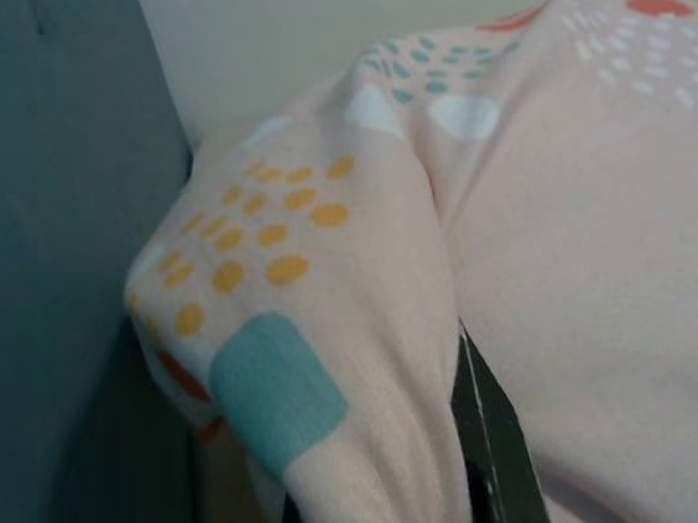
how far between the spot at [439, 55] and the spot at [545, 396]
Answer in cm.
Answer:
Around 10.6 centimeters.
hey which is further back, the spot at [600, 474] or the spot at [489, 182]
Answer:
The spot at [489, 182].
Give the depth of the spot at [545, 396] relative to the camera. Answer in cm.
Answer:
Around 9.2 centimeters.
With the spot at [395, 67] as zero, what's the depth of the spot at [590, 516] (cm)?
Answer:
Around -6.1 centimeters.
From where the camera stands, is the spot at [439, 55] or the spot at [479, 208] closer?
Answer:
The spot at [479, 208].
